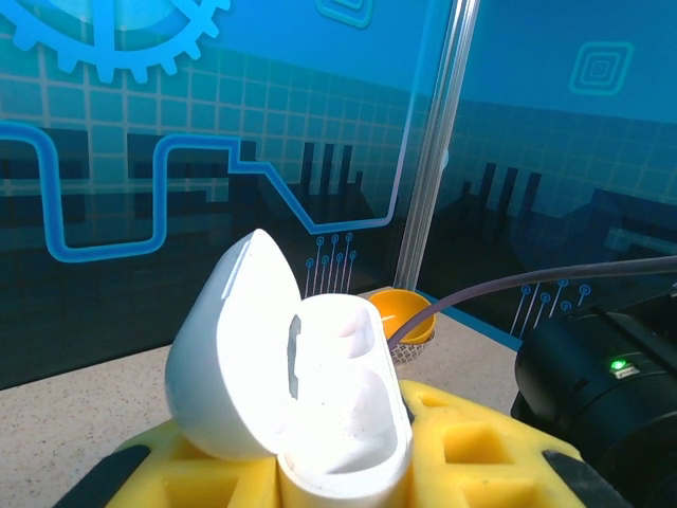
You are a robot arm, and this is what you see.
Q1. What's farther from the viewpoint: the surface at (285, 175) or the surface at (139, 219)?
A1. The surface at (285, 175).

Q2. how far away is the surface at (596, 445) from the camera in this shot
A2. About 5.0 inches.

Q3. Give the depth of the surface at (44, 22) relative to the camera.
A3. About 15.4 inches.

Q4. the surface at (309, 145) further from lens than the surface at (92, 298)
(Y/N)
A4. Y.

Q5. The surface at (44, 22) from the surface at (309, 145), distance?
A5. About 14.1 inches.

